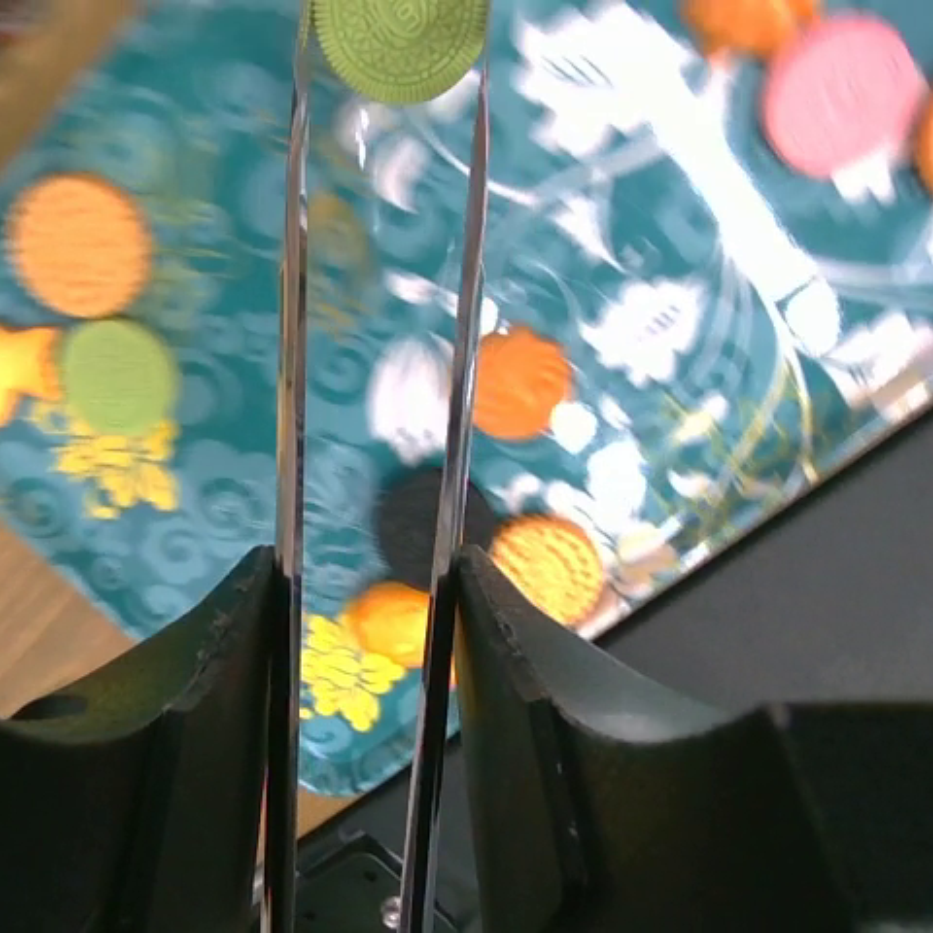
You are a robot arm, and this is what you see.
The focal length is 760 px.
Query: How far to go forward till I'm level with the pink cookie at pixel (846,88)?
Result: About 6.3 inches
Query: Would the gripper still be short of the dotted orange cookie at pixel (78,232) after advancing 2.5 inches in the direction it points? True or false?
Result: True
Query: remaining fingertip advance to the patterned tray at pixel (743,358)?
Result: About 4.8 inches
